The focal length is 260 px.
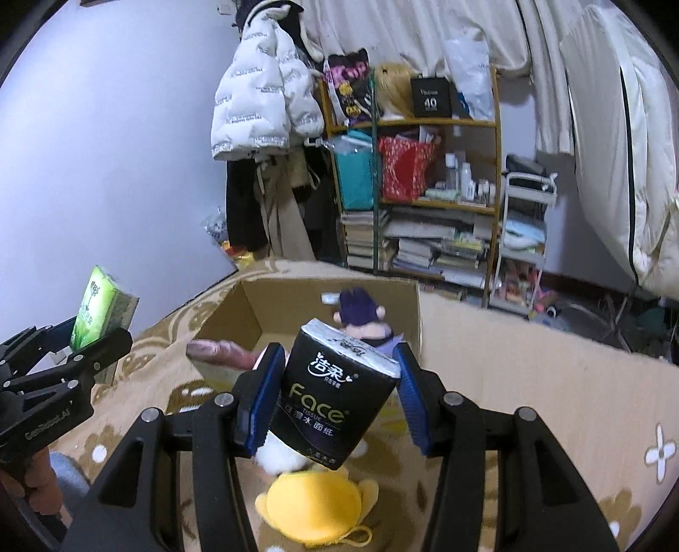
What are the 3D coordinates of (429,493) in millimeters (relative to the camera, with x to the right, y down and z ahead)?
(91, 212, 187)

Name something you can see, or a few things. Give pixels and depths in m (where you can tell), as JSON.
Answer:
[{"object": "black tissue pack", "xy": [335, 390], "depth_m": 0.095}, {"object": "open cardboard box", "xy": [271, 306], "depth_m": 0.372}, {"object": "yellow plush toy", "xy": [316, 507]}]

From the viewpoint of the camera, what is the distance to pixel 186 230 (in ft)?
3.738

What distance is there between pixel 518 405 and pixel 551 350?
0.428 feet

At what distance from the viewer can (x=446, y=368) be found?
1.058 feet

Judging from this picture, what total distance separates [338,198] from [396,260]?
1.253 ft

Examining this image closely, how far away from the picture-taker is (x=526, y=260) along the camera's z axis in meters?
0.783

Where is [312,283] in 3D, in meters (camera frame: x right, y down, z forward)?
(-0.032, 0.001, 0.332)

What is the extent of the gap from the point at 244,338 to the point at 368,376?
31.6cm

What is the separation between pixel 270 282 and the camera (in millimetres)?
345

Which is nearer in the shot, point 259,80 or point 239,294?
point 239,294

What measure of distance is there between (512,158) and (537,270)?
0.577m

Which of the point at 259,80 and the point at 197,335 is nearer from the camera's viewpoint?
the point at 197,335

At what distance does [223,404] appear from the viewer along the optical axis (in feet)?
0.227

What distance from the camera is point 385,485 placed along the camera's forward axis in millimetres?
206

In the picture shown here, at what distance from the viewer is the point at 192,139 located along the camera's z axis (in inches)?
40.04

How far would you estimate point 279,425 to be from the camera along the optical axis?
10.4 centimetres

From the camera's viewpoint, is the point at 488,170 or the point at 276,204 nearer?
the point at 488,170
